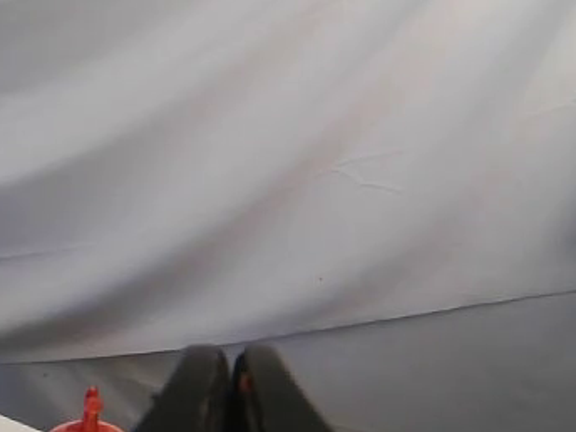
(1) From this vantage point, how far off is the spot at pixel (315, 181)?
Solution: From the viewpoint of this photo, the spot at pixel (315, 181) is 45.4in away.
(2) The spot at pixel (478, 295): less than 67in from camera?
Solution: Yep.
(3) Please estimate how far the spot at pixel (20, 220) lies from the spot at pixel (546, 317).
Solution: The estimated distance from the spot at pixel (546, 317) to the spot at pixel (20, 220) is 30.5in.
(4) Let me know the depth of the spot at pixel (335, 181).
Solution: The camera is separated from the spot at pixel (335, 181) by 45.1in.
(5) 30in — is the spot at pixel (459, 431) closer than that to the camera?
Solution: Nope.
